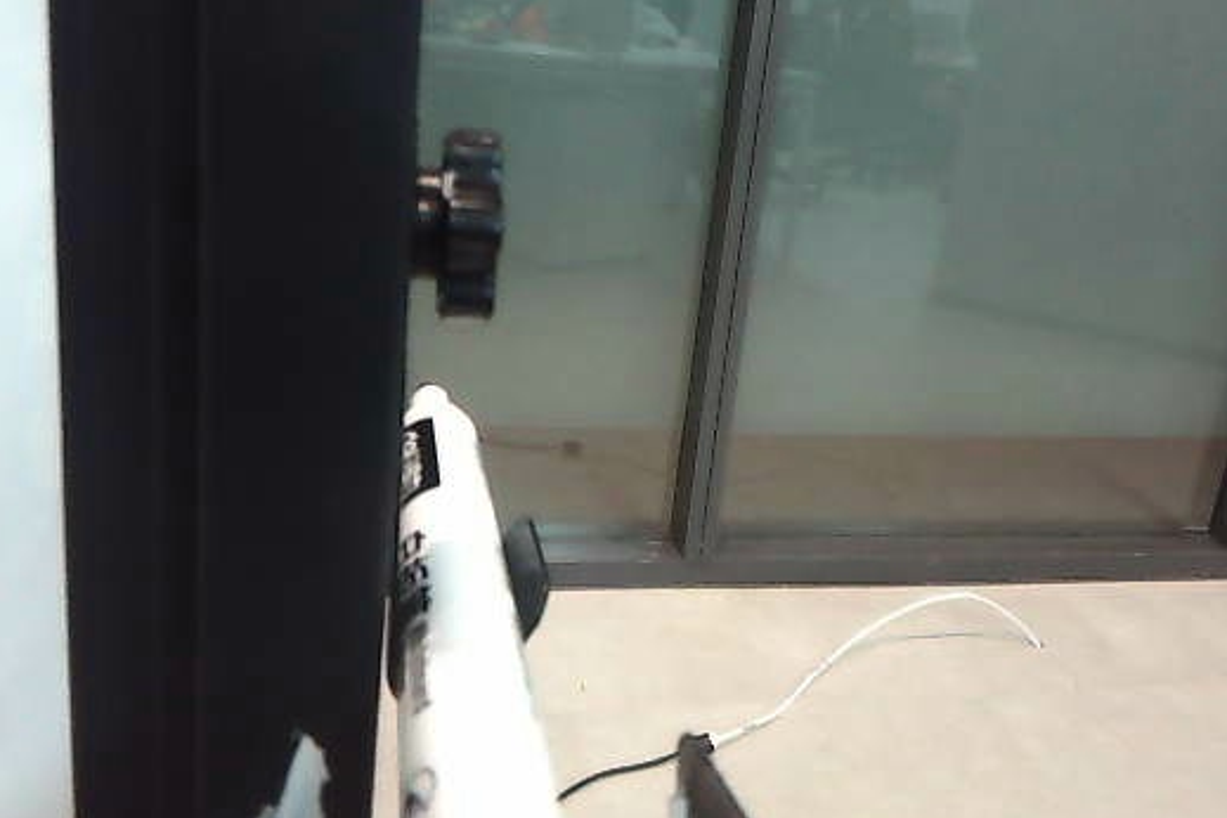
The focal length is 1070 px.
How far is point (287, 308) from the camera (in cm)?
10.9
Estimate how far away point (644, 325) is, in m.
1.663
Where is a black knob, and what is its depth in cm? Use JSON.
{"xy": [462, 216], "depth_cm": 11.7}
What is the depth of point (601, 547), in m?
1.779
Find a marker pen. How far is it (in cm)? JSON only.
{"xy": [462, 715], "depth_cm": 10.7}
